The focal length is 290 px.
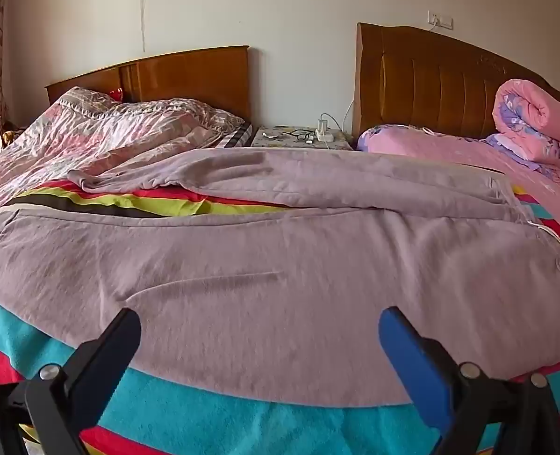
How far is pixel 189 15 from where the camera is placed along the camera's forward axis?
1.29 meters

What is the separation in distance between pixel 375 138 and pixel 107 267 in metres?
1.26

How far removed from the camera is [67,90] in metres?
1.43

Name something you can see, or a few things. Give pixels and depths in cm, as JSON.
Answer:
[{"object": "striped blanket", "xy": [187, 427], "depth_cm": 15.9}]

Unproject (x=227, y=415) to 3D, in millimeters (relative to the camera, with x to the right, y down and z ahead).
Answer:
(-35, 132, 171)

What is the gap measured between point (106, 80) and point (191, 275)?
1813 mm

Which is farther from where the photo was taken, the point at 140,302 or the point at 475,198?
the point at 475,198

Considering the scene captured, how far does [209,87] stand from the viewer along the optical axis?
4.884ft

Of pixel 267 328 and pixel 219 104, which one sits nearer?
pixel 267 328

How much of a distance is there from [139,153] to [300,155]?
74.9 centimetres

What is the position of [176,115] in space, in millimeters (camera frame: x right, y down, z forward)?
(-490, -543, 1263)

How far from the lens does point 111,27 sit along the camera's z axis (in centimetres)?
128.2

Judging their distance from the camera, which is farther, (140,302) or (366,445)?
(140,302)

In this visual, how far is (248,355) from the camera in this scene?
213 mm

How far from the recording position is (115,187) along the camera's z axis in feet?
1.54

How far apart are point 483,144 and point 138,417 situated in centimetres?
175.8

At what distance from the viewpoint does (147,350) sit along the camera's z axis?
20.8 cm

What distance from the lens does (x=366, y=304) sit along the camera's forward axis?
25.8 cm
